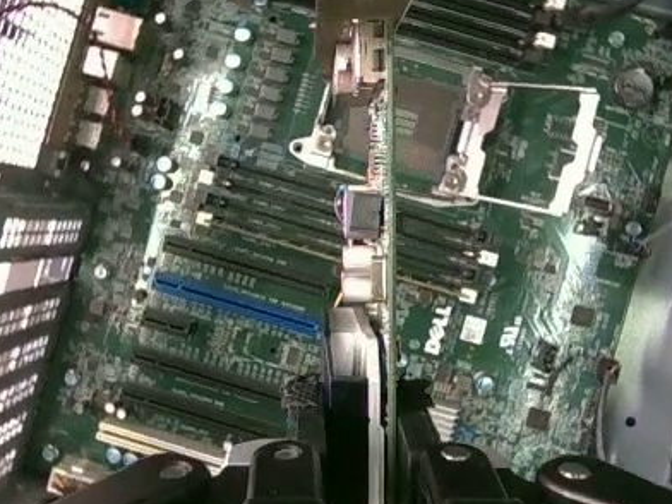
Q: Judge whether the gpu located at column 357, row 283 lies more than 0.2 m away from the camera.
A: no
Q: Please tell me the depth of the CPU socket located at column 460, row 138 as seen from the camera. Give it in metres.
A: Close to 0.348 m.
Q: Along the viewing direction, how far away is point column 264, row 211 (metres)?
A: About 0.353 m from the camera.
